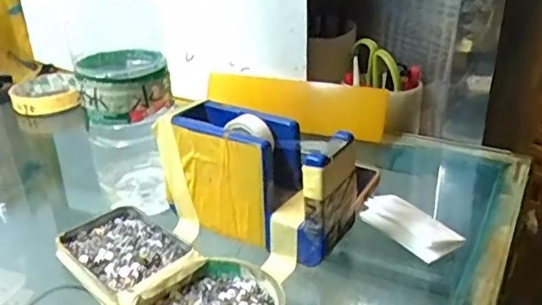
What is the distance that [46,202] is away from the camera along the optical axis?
864 mm

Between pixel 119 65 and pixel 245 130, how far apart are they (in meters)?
0.126

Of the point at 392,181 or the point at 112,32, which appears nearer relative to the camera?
the point at 392,181

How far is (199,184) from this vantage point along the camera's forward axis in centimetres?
37.4

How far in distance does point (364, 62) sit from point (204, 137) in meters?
0.283

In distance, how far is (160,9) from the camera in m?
0.596

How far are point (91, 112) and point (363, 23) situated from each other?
1.133 ft

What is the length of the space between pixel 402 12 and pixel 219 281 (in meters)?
0.366

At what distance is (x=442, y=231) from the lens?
0.365 metres

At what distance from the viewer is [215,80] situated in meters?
0.568

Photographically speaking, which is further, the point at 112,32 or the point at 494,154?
the point at 112,32

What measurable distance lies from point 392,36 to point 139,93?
1.078 feet

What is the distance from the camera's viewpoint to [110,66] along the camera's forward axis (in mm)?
410

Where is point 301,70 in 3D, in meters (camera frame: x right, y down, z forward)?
(0.031, -0.082, 0.546)

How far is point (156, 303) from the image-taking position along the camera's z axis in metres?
0.315

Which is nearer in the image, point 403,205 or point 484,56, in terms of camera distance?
point 403,205

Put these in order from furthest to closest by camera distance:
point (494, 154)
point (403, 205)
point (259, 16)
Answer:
1. point (259, 16)
2. point (494, 154)
3. point (403, 205)

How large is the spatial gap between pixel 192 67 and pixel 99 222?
27.1 cm

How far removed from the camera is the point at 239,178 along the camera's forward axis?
1.150ft

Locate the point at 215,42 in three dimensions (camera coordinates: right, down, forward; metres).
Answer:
(-0.060, -0.118, 0.582)

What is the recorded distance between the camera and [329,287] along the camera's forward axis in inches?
23.44

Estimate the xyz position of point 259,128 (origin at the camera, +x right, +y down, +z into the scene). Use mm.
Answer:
(-7, -16, 357)

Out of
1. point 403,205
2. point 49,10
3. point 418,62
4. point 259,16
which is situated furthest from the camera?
point 49,10
